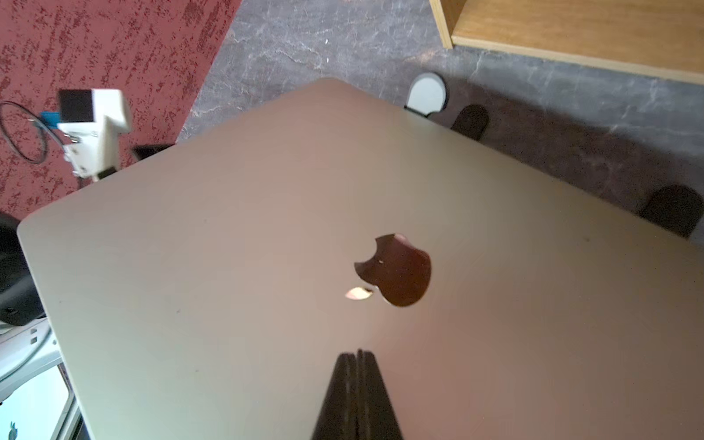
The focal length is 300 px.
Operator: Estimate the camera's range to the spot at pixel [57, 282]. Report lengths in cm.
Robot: ~13.6 centimeters
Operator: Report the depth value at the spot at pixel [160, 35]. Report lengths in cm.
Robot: ~51.7 centimeters
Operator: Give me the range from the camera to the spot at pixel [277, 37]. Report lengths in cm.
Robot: ~47.1 centimeters
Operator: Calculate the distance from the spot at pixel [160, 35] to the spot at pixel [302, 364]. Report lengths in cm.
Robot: ~63.7 centimeters
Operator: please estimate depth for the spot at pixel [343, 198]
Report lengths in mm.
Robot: ~156 millimeters
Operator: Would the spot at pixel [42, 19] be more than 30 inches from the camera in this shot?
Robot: no
